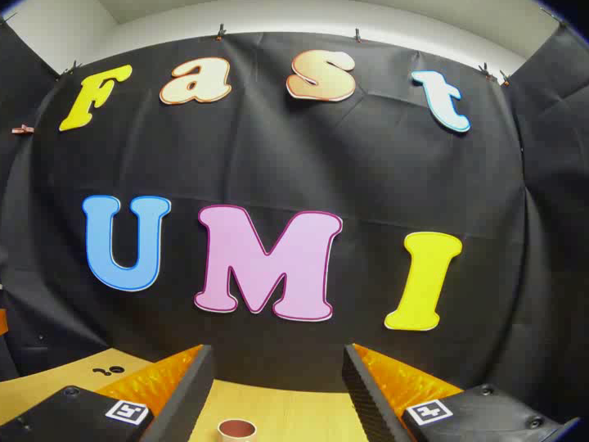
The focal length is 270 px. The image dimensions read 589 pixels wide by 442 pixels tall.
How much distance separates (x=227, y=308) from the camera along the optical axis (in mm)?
624

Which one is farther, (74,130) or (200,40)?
(200,40)

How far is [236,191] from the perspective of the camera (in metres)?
0.647

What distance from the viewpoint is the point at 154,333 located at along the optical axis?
64.5cm

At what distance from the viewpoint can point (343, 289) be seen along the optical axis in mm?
627

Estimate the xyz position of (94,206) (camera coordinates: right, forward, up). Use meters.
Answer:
(-0.580, 0.605, 0.056)

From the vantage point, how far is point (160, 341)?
650mm

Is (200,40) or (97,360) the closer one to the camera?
(97,360)

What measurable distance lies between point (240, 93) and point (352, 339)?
0.841 m

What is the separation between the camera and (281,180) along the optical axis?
652 millimetres

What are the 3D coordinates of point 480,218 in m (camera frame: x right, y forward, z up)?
(0.559, 0.644, 0.017)

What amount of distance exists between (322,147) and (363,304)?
1.546 ft

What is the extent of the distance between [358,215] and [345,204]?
0.046 m

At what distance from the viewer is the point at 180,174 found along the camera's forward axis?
0.645m

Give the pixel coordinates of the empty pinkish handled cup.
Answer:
(239, 438)

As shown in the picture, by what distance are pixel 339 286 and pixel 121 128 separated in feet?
2.677

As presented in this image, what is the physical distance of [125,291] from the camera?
62.1 cm
